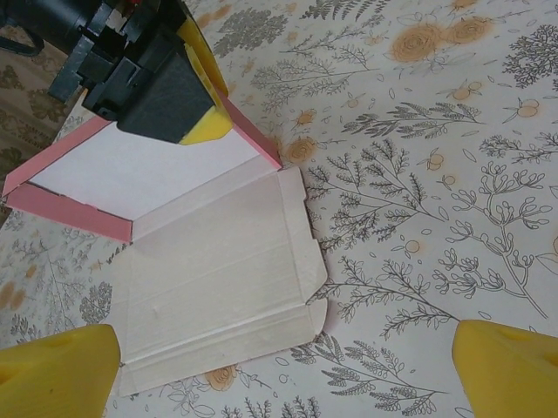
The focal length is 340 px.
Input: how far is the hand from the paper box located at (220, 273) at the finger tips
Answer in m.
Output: 0.219
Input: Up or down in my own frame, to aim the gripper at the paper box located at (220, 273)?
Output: down
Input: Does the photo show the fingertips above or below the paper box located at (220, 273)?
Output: below
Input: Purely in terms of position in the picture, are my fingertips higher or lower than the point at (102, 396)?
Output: higher
